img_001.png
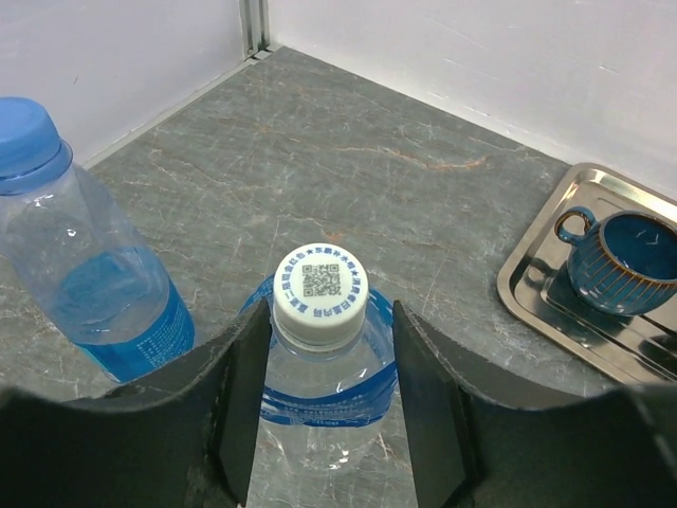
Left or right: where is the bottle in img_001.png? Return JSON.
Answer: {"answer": "left"}
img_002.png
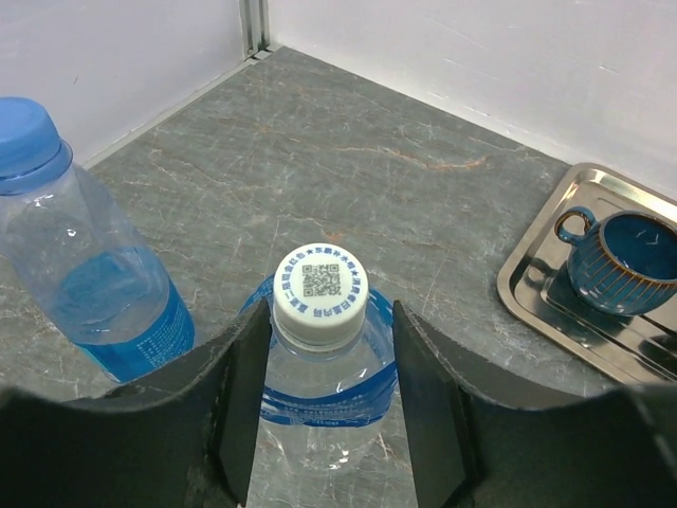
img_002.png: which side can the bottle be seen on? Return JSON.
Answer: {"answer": "left"}
